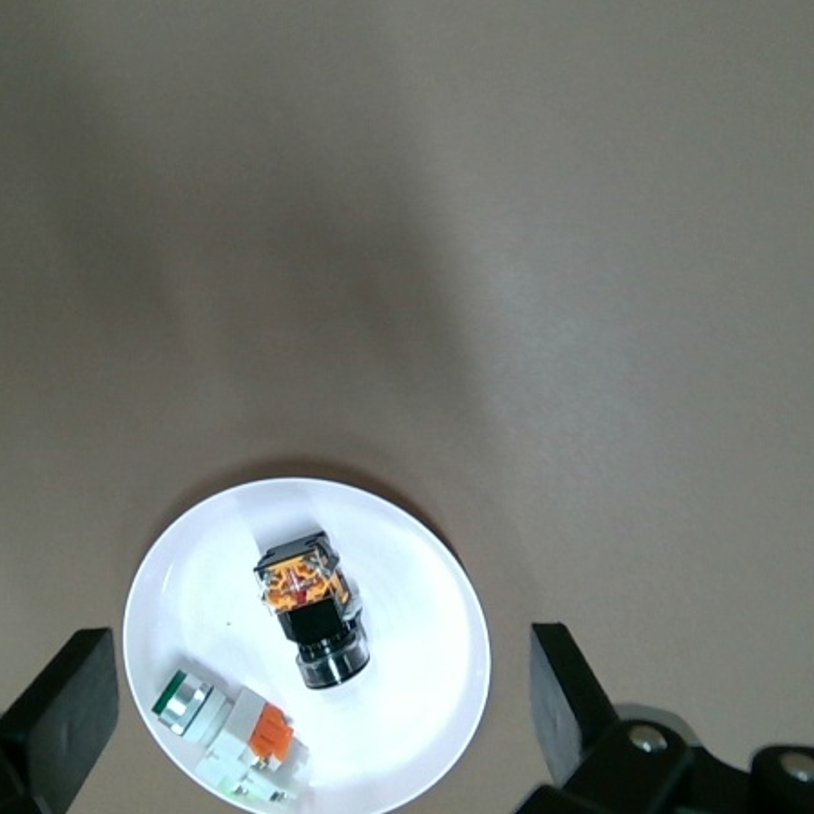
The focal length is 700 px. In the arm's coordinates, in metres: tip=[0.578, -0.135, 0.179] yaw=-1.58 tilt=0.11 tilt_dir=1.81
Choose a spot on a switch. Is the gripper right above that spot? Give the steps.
Switch: pixel (229, 742)
Going straight down, the gripper lands at: (382, 450)
Error right in the image: about -0.073 m
Error up in the image: about -0.139 m
Image right, in the arm's axes = (cos(yaw), sin(yaw)) = (cos(-1.58), sin(-1.58)) = (-0.009, -1.000)
Image up, in the arm's axes = (-sin(yaw), cos(yaw)) = (1.000, -0.009)
Move = error right * image right + error up * image up = -0.073 * (-0.009, -1.000) + (-0.139) * (1.000, -0.009) = (-0.138, 0.074) m
Goal = tip + move = (0.578, -0.135) + (-0.138, 0.074) = (0.440, -0.061) m
Length of the move = sqrt((-0.138)^2 + 0.074^2) = 0.157 m
Lined up (within 0.02 m)? 0.157 >= 0.02, so no
